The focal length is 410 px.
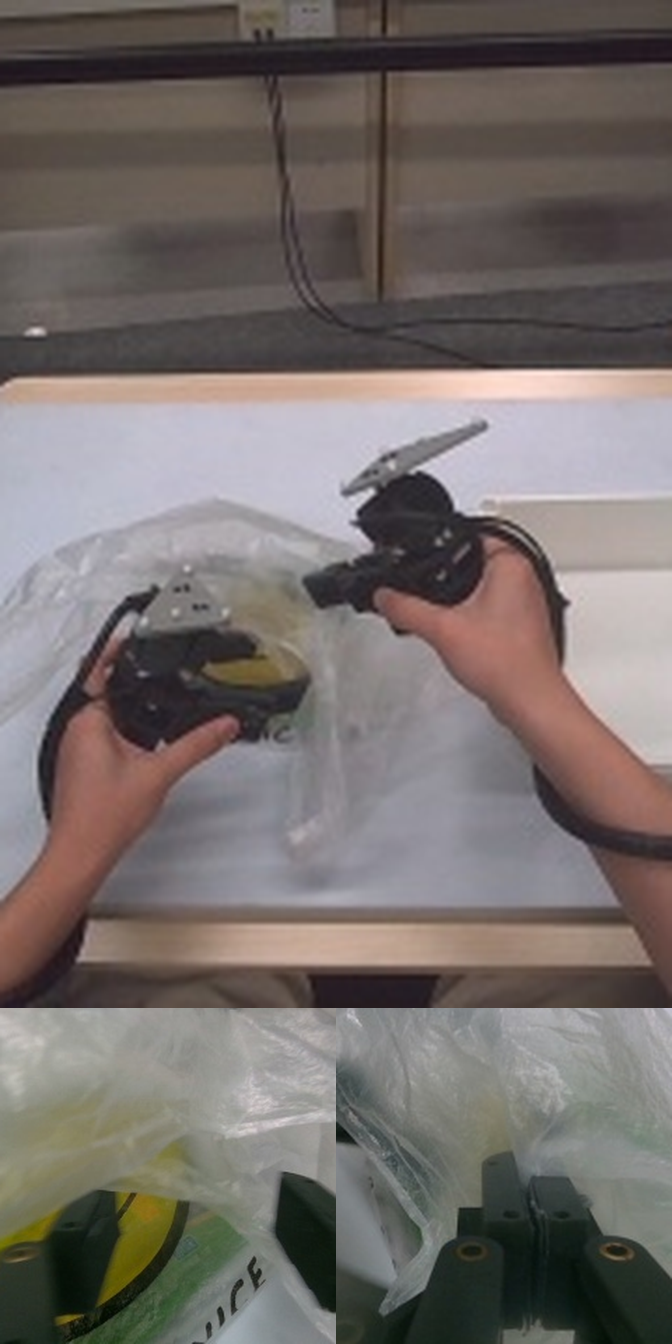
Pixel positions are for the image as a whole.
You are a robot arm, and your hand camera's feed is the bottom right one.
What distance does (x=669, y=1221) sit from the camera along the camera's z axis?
0.652 feet

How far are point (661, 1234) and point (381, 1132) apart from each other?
0.138 metres

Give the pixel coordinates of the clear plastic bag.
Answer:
(536, 1057)

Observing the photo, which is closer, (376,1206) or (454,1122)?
(454,1122)

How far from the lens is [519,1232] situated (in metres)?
0.080

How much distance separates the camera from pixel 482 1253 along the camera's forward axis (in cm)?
7.1

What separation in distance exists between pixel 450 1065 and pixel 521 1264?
110 mm

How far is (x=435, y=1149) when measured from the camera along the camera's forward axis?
6.44 inches

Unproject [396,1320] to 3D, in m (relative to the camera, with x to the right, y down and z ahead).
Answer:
(-0.016, 0.021, 0.060)

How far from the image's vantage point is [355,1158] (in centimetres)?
26.6

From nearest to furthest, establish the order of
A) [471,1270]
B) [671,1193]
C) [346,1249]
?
[471,1270] → [671,1193] → [346,1249]

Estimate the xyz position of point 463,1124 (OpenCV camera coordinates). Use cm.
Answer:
(-1.6, -2.1, 16.3)

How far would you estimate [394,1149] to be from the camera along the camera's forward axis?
0.166 meters

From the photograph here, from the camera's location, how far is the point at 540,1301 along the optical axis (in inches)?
3.21

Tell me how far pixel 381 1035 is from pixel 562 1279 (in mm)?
136

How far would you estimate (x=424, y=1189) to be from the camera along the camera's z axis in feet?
0.546

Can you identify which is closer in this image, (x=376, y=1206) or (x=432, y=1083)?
(x=432, y=1083)

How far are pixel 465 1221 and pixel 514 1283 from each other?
0.055ft
